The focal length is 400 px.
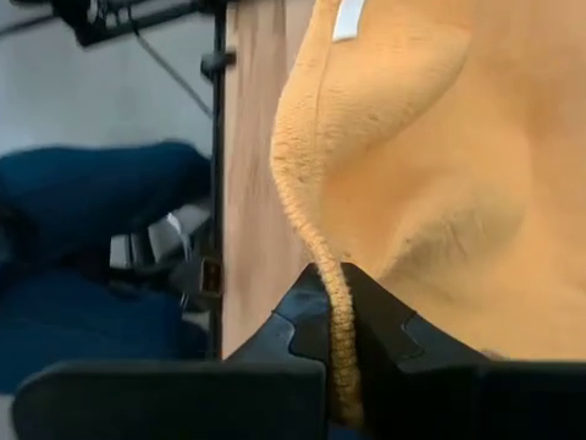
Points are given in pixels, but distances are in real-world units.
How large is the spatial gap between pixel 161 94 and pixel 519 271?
5.232 feet

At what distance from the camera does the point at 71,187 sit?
718 mm

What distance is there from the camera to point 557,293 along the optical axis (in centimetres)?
35.6

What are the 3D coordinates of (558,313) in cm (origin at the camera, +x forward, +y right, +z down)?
(34.9, 23.7, 8.4)

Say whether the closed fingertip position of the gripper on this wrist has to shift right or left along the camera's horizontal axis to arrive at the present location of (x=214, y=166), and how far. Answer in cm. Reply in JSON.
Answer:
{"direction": "left", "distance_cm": 12.2}

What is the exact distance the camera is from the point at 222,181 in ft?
1.798

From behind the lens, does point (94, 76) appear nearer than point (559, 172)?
No

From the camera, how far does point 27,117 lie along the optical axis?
1.937 metres

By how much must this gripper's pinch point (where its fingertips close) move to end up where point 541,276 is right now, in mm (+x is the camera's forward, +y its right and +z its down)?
(252, 218, 33)

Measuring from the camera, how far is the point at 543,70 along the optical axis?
410 millimetres

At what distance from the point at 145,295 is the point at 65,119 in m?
1.544

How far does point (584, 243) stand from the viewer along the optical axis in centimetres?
36.9

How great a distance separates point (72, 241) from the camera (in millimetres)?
723

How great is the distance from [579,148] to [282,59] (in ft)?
1.242

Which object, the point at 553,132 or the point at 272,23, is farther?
the point at 272,23

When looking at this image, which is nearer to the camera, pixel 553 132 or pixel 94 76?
pixel 553 132

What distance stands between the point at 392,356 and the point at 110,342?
65.6 cm

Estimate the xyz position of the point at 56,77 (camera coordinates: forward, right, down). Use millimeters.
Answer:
(1925, -1151, -693)

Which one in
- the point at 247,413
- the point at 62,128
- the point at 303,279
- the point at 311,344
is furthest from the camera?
the point at 62,128

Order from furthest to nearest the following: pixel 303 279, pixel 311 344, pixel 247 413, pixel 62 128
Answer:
pixel 62 128 > pixel 303 279 > pixel 311 344 > pixel 247 413

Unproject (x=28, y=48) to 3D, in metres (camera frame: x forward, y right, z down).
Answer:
(2.058, -1.377, -0.894)

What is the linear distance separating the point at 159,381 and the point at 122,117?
186.6 centimetres

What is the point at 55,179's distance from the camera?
71.6 cm

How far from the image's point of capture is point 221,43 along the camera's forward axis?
1.988 ft

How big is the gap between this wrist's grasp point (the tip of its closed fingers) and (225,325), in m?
0.417

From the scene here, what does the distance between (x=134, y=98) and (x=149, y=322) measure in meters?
1.345

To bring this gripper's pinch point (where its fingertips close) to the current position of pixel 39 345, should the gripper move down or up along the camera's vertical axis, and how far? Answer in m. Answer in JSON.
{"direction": "down", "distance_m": 0.177}
